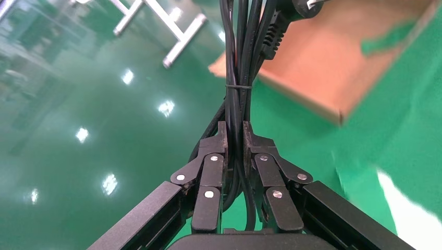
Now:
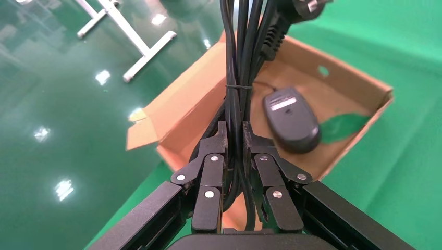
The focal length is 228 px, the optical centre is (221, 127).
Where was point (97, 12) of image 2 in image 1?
[128, 8]
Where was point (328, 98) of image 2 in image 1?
[386, 14]
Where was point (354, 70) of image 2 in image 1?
out of view
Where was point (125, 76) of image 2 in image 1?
[164, 62]
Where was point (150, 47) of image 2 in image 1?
[184, 31]
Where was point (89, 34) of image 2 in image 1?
[125, 30]
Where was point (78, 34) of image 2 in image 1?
[115, 32]
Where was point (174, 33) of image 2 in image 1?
[204, 17]
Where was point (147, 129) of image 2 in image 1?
hidden
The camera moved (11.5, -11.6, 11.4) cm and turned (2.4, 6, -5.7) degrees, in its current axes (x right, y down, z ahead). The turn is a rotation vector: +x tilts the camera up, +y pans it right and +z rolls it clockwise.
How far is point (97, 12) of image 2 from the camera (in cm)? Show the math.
Match in image 1: (128, 8)
Lens distortion: small
Corrected for the turn = (128, 8) rotated by (-2.4, -6, 5.7) degrees = (114, 5)
Disparity in x = 114 - 97 = 17 px
Pixels from centre = 114 - 221 = -107 px
Depth = (focal length * move right - pixels from centre * move ahead) / disparity = (228 * 11.5 - (-107) * 11.4) / 17 = (2622 - (-1219.8)) / 17 = 3841.8 / 17 = 226.0 cm
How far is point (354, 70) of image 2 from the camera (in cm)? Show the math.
Match in image 1: out of view, so can't triangulate
Estimated depth: about 27.0 cm
